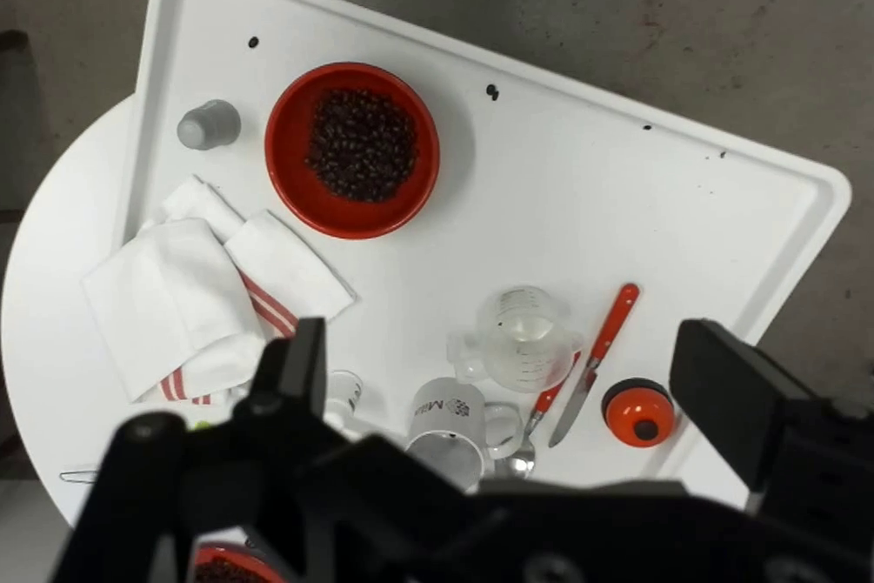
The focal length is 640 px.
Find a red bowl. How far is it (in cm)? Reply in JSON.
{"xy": [350, 220], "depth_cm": 62.3}
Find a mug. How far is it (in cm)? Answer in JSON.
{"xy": [458, 420], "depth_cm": 63.7}
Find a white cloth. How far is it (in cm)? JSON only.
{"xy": [191, 297], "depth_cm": 64.5}
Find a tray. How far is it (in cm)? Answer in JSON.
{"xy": [602, 194], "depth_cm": 60.9}
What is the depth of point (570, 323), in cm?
66.4
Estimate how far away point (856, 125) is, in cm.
122.3
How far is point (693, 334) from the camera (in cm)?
15.3
